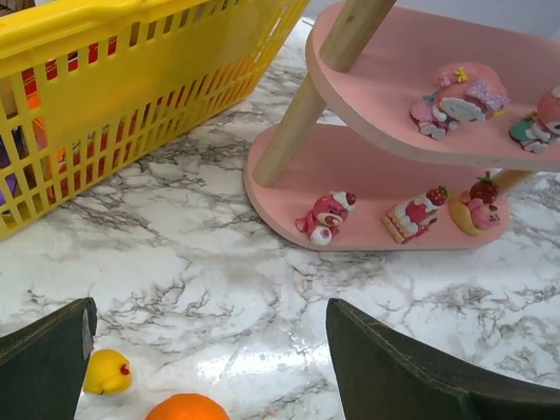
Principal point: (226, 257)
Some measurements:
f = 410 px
### Find the displacement vector from the gripper fingertips to the small yellow toy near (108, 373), in centimetres, with components along the camera axes, x right, y up, z backward.
(-8.6, -7.1, -17.2)

### Compute the offset of the strawberry-topped figurine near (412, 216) from the fingertips (where they meet when closed) in the camera frame, x right, y up, z backward, in centimetres.
(21.7, 6.6, -31.9)

